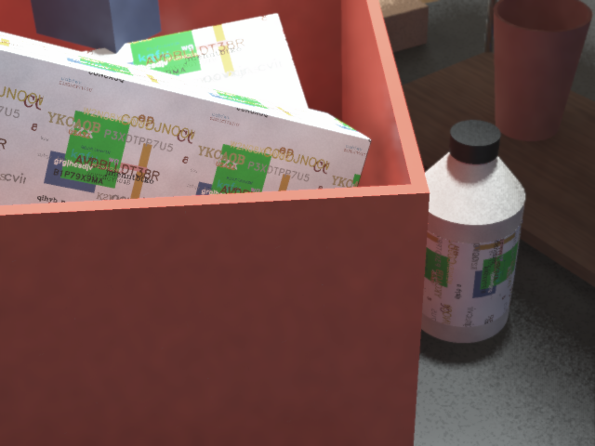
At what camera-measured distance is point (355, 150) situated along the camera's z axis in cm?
45.0

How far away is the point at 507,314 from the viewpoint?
1.976 feet

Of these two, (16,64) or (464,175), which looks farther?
(464,175)

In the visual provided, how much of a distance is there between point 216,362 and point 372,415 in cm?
8.5

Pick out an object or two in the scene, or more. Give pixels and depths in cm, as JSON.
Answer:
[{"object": "bottle", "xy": [470, 237], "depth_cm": 53.9}]

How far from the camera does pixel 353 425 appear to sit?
17.32 inches

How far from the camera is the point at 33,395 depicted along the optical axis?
419 millimetres

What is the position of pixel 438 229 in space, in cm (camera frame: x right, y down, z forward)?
(8.7, 0.4, 54.6)

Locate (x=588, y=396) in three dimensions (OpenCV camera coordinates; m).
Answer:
(0.181, 0.108, 0.553)

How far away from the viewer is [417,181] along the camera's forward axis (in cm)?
36.2

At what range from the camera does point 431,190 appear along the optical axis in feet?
1.796

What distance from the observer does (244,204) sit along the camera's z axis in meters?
0.356

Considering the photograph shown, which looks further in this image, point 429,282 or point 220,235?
point 429,282

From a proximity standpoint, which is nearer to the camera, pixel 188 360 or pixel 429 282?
pixel 188 360

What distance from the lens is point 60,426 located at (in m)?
0.432

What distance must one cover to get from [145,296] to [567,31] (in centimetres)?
45.6

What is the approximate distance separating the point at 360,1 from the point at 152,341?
0.867ft

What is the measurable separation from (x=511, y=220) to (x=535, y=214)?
154 mm
